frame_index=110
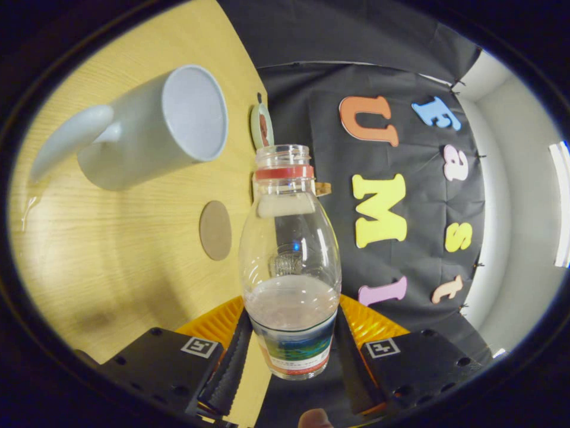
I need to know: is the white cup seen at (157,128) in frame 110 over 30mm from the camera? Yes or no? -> yes
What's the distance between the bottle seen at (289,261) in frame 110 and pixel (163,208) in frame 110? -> That's roughly 197mm.
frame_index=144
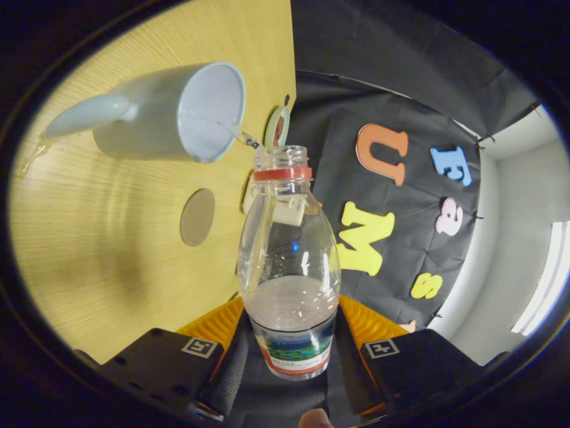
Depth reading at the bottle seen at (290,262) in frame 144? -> About 92mm from the camera.
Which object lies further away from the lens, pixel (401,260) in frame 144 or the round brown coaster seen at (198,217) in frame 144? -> pixel (401,260) in frame 144
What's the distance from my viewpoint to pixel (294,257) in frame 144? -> Roughly 92mm.
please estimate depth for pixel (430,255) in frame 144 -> It's 910mm away.
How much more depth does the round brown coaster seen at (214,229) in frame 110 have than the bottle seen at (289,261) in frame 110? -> Just about 225mm.
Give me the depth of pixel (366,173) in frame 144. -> Around 854mm.
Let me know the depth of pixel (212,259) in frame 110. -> 296mm or so.
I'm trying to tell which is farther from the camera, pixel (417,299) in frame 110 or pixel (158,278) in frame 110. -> I think pixel (417,299) in frame 110.
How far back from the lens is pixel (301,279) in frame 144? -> 92mm from the camera.
